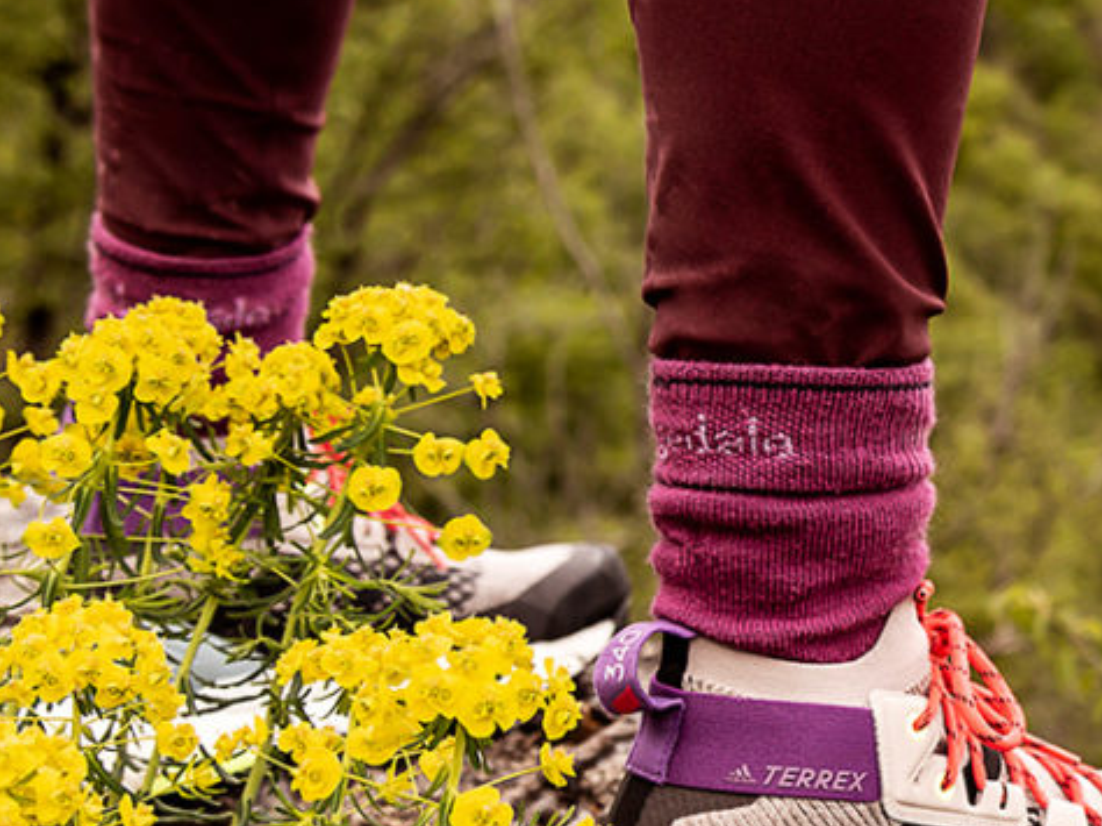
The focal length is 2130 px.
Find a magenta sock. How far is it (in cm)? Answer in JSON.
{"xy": [789, 501], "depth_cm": 75.2}
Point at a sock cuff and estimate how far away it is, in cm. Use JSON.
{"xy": [791, 429], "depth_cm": 74.3}
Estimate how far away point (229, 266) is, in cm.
99.5
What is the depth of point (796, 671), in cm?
78.4
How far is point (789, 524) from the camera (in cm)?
75.4
